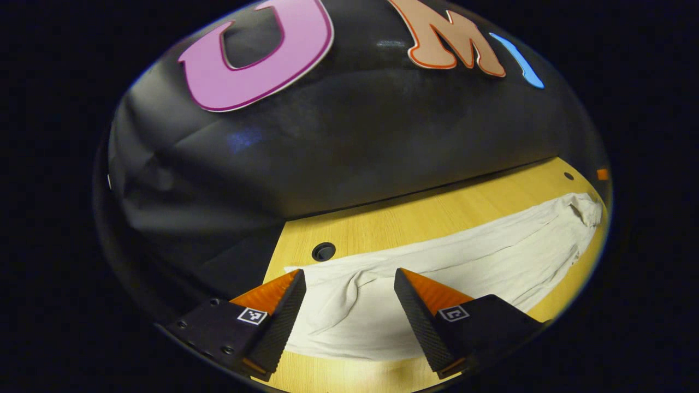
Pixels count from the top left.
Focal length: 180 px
farther from viewpoint the spot at pixel (297, 260) vs the spot at pixel (433, 304) ... spot at pixel (297, 260)
the spot at pixel (410, 285) depth (from camera) (cm) ... 11.3
depth reading for the spot at pixel (345, 284) (cm) ... 28.2
distance from the spot at pixel (410, 285) to the spot at pixel (297, 260) (cm) ... 33.8
